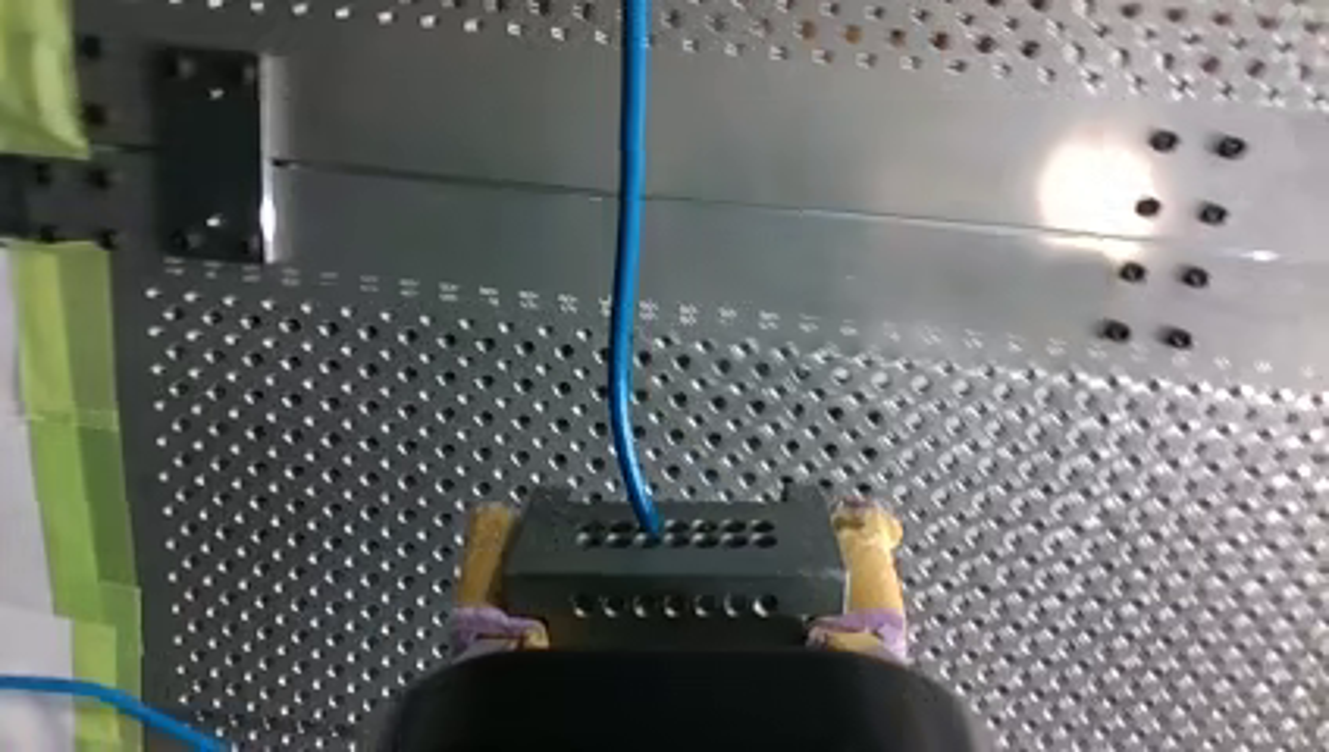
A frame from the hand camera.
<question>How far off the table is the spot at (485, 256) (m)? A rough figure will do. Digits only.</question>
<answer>0.00</answer>
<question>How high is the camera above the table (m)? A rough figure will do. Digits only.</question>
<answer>0.46</answer>
